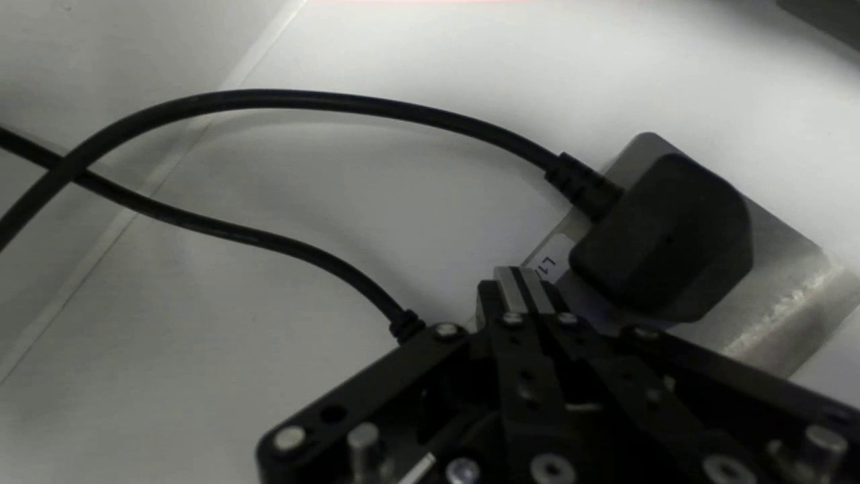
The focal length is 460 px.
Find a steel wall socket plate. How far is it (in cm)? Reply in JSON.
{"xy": [773, 268], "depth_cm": 15.0}
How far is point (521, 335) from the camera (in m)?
0.115
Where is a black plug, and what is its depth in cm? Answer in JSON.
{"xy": [661, 243], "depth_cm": 13.9}
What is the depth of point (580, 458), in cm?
7.2
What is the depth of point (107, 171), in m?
0.210
